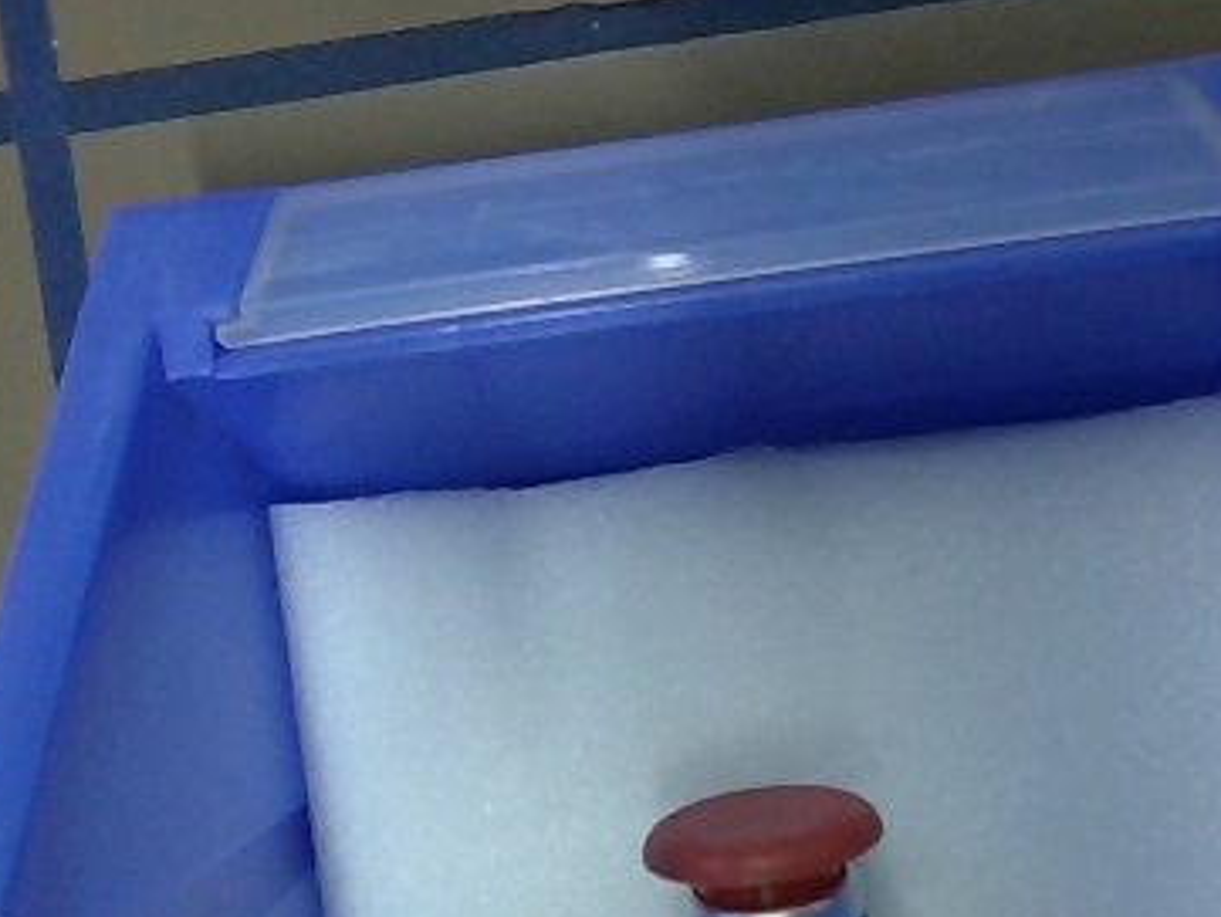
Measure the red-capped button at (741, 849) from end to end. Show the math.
Physical size ≈ 3.5 cm
Edges: (644, 849), (870, 849)
Size in the image = 870 - 644 = 226 px
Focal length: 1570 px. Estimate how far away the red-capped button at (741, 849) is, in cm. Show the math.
Depth = focal length * physical size / size in the image = 1570 * 3.5 / 226 = 24.3 cm
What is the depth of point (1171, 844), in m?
0.268
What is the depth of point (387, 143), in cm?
29.6
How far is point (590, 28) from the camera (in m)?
0.292
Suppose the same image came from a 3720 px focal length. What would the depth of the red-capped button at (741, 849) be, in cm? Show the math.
Depth = focal length * physical size / size in the image = 3720 * 3.5 / 226 = 57.6 cm
